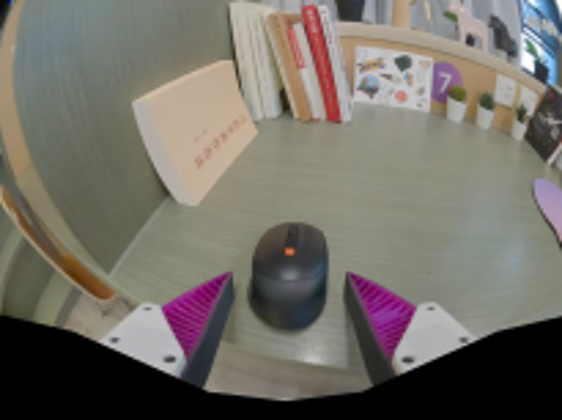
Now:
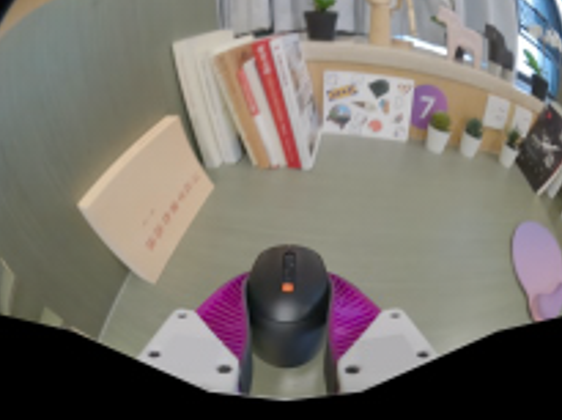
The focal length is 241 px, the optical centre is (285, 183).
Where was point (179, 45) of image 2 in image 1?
[234, 5]
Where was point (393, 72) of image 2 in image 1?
[414, 50]
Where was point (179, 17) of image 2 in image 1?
out of view
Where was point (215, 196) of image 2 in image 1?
[258, 140]
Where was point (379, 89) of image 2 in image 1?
[403, 64]
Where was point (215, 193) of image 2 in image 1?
[258, 138]
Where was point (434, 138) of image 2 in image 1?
[453, 108]
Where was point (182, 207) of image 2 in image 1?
[230, 140]
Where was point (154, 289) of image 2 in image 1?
[196, 211]
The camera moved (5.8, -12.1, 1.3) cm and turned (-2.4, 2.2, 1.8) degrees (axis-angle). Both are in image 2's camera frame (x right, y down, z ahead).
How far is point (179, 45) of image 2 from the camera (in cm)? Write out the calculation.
Match in image 1: (234, 5)
Lens distortion: too large to triangulate
Estimated depth ~ 32.8 cm
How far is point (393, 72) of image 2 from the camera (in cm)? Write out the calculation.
Match in image 1: (414, 50)
Lens distortion: too large to triangulate
Estimated depth ~ 46.0 cm
